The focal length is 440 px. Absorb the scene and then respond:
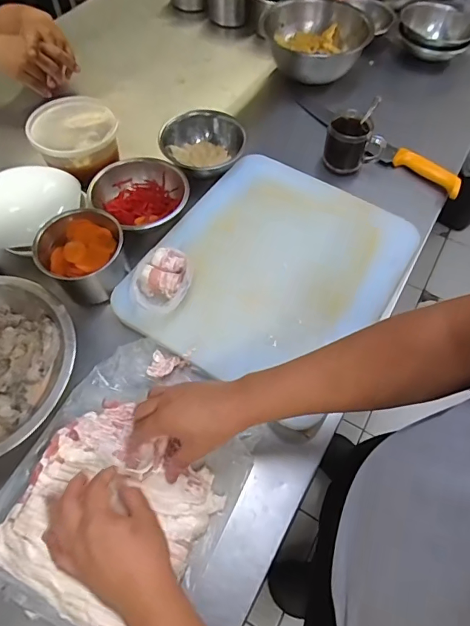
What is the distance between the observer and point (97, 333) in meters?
0.652

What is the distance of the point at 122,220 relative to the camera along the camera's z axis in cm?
73.4

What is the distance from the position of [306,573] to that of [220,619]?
90.8cm

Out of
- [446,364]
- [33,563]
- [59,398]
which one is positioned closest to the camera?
[446,364]

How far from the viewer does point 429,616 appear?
27.6 centimetres

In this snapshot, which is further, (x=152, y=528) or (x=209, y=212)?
(x=209, y=212)

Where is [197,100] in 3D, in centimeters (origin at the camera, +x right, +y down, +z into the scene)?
(-8.2, -46.7, 95.5)

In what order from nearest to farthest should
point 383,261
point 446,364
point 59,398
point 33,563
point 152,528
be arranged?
point 446,364
point 152,528
point 33,563
point 59,398
point 383,261

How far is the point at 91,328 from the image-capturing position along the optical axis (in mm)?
649

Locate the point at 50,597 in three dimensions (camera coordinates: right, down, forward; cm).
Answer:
(-19.1, 29.6, 49.1)

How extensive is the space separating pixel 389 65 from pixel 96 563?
3.646ft

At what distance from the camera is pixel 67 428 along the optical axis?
0.550 m

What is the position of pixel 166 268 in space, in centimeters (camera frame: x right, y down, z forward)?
(-9.8, -6.5, 64.1)

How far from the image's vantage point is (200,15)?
110.7 centimetres

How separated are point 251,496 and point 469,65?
1154mm

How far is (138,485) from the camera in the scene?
524 millimetres

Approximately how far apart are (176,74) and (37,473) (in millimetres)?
821

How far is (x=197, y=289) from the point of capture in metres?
0.624

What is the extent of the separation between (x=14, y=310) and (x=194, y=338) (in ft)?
0.862

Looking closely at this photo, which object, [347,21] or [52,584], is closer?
[52,584]

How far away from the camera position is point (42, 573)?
1.601ft

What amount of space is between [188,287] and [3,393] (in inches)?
10.43

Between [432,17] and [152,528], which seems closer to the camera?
[152,528]
